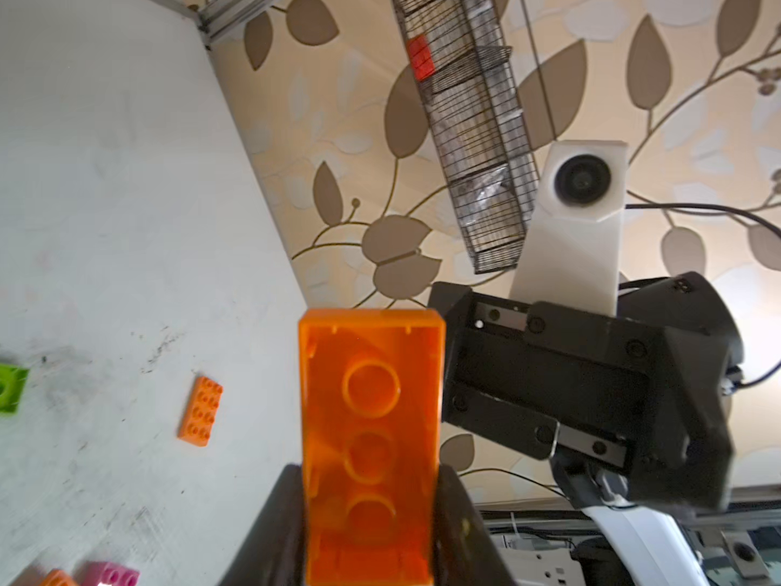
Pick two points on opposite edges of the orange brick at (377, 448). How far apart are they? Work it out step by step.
Real size ≈ 3.1 cm
Opposite edges: (303, 448), (437, 448)
Apparent size = 437 − 303 = 134 px
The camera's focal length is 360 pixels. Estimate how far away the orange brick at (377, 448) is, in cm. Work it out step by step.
Distance from the camera = focal length × real size / apparent size = 360 × 3.1 / 134 = 8.3 cm
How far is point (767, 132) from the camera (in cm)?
48.4
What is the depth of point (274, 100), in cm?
64.9
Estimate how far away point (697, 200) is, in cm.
52.2
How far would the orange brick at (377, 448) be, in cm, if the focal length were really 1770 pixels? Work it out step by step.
Distance from the camera = focal length × real size / apparent size = 1770 × 3.1 / 134 = 40.9 cm
